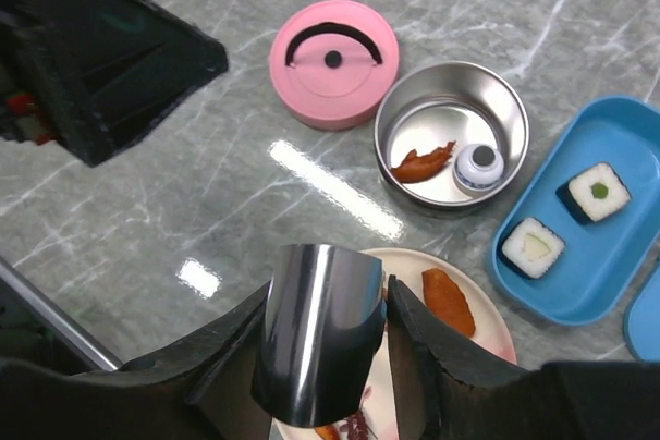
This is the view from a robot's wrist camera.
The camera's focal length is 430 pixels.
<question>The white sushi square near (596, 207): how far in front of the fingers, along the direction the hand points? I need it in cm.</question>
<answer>16.0 cm.</answer>
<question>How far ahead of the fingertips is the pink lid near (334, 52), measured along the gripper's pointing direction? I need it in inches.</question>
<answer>11.9 in.</answer>
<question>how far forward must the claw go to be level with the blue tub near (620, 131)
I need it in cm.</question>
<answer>23.0 cm.</answer>
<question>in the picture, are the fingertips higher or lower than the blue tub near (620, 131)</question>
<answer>Lower.</answer>
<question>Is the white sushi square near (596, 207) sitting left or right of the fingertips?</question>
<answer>Right.</answer>
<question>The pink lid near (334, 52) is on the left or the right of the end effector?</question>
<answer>Left.</answer>
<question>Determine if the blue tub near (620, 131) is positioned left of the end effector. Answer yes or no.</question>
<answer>No.</answer>
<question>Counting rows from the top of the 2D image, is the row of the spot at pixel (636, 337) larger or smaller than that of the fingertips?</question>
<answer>Larger.</answer>
